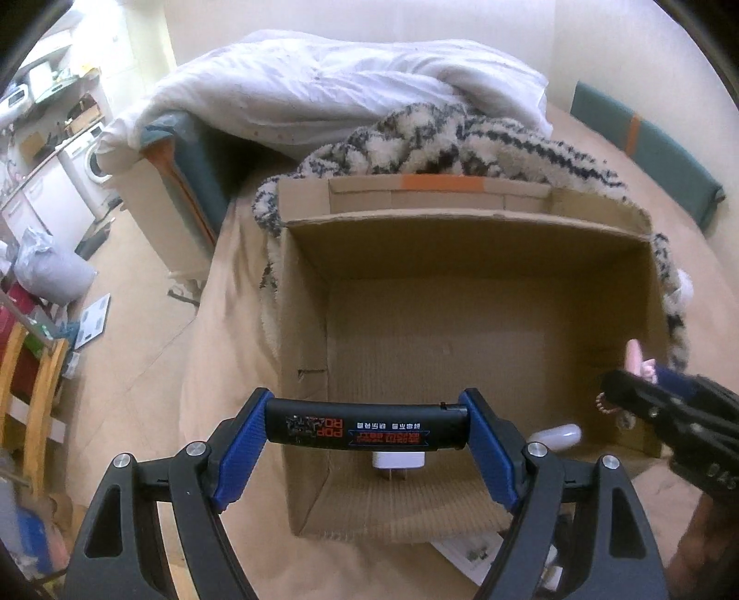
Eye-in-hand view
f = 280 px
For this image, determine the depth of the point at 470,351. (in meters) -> Around 0.231 meters
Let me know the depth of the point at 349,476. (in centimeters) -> Around 21.0 centimeters
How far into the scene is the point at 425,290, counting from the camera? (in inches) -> Around 9.6 inches
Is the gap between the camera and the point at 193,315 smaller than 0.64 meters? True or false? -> False
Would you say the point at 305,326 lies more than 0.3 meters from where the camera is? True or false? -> False
